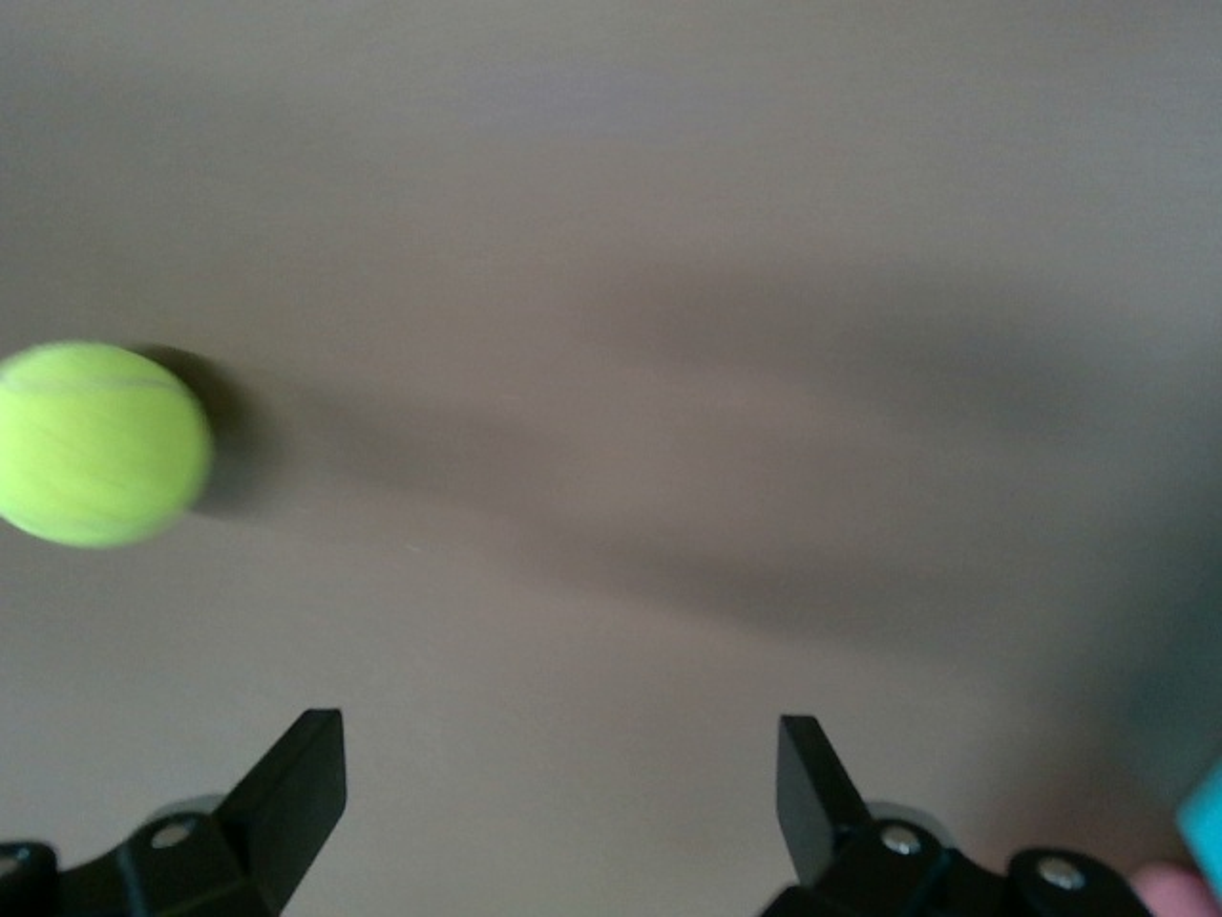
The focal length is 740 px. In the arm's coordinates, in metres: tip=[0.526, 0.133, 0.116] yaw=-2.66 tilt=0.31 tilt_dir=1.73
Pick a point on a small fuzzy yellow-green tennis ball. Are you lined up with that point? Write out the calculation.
Small fuzzy yellow-green tennis ball: pixel (104, 434)
Going straight down, the gripper lands at: (614, 496)
Gap right in the image ≈ -0.151 m
Gap up in the image ≈ 0.039 m
Image right, in the arm's axes = (cos(yaw), sin(yaw)) = (cos(-2.66), sin(-2.66)) = (-0.886, -0.463)
Image up, in the arm's axes = (-sin(yaw), cos(yaw)) = (0.463, -0.886)
Move = gap right × image right + gap up × image up = -0.151 × (-0.886, -0.463) + 0.039 × (0.463, -0.886) = (0.152, 0.035) m
Target = tip + move = (0.526, 0.133) + (0.152, 0.035) = (0.678, 0.168) m
Distance to move = √(0.152² + 0.035²) = 0.156 m
Lined up (within 0.02 m)? 0.156 ≥ 0.02, so no
